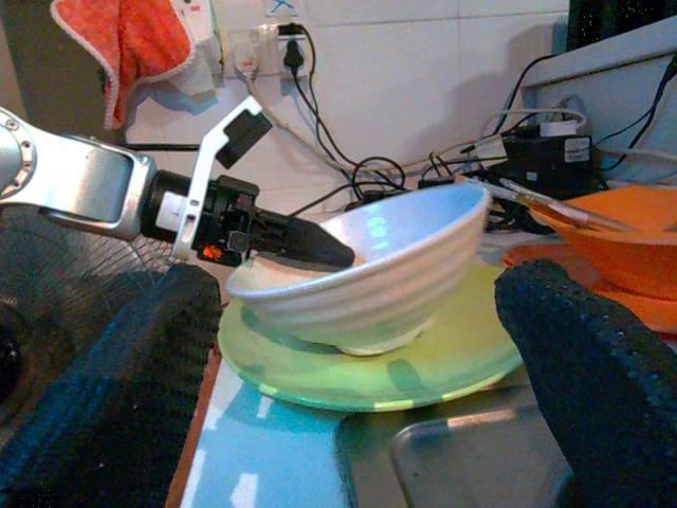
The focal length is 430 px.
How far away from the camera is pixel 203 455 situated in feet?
0.658

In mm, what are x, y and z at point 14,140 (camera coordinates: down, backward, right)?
(-63, -251, -194)

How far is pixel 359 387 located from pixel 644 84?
615 millimetres

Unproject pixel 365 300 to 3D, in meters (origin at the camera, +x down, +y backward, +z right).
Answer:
(0.026, -0.203, 0.013)

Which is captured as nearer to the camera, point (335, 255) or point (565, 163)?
point (335, 255)

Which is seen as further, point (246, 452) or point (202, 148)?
point (202, 148)

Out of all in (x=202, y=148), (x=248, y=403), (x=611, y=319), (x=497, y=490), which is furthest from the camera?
(x=202, y=148)

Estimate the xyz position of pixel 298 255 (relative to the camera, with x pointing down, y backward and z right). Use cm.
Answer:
(0.7, -30.9, -2.9)

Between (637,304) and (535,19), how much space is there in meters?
0.707

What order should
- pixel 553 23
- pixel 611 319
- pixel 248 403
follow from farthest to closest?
pixel 553 23
pixel 248 403
pixel 611 319

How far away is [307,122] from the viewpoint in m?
0.785

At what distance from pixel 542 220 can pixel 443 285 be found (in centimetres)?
17.6

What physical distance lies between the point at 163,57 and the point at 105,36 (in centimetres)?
7.9

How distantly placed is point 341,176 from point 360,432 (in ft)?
2.165

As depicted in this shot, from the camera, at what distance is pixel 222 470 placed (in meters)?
0.190

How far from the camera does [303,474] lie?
0.181 metres

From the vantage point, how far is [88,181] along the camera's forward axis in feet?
0.878

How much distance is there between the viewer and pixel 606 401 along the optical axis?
0.066 metres

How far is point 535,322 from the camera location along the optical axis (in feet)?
0.280

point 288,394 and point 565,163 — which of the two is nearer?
point 288,394

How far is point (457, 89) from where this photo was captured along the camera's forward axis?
81.7cm

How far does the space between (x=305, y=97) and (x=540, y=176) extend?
0.423 meters

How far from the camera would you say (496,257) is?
460mm
